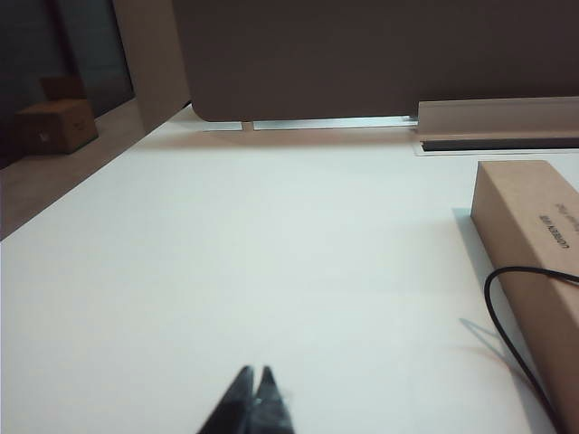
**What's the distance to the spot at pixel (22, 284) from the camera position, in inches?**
About 16.3 in

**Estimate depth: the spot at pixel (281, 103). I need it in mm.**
About 784 mm

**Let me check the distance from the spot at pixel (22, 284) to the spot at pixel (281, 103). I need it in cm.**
About 52.8 cm

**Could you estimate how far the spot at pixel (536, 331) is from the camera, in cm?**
About 28.3 cm

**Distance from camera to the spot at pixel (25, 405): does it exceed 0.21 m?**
Yes

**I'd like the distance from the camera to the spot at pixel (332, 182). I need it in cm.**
About 58.1 cm

